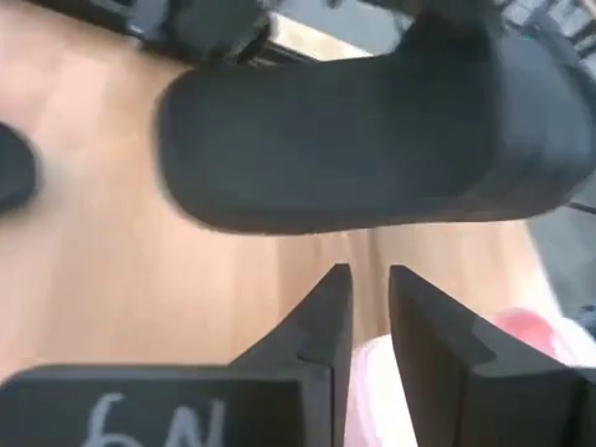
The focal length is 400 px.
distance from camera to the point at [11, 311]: 30 cm
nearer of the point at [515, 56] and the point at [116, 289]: the point at [515, 56]
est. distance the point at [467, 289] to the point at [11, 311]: 48 cm
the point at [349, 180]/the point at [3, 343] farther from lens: the point at [3, 343]
